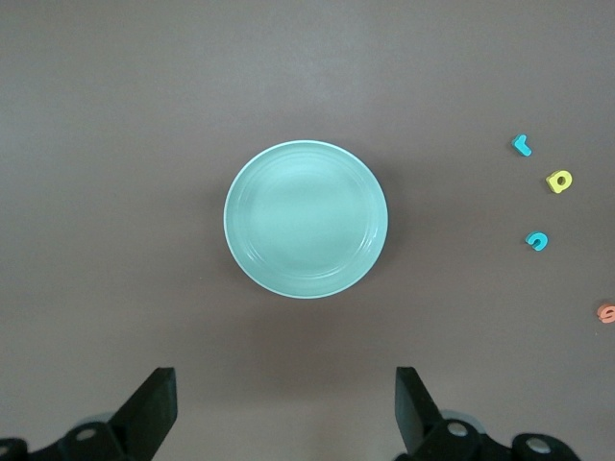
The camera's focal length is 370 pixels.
sideways offset of the green plate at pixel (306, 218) from fingertips:
Right: 0.4 cm.
gripper-frame vertical shift to the green plate:
Up: 5.6 cm.
the green plate depth (from camera):
46.6 cm.
